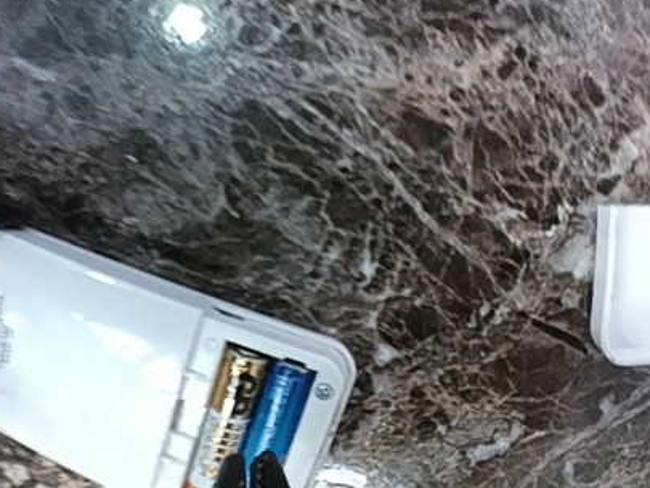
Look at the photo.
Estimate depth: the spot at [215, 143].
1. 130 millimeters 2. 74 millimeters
1.
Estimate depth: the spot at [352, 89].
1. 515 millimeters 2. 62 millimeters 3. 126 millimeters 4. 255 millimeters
3.
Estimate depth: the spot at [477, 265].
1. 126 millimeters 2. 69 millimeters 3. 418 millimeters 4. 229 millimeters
1.
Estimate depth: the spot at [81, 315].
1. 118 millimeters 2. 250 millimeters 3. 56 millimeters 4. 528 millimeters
1.
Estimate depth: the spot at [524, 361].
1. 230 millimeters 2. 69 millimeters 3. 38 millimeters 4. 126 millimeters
4.
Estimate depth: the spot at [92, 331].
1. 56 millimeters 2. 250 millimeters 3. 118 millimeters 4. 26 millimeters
3.
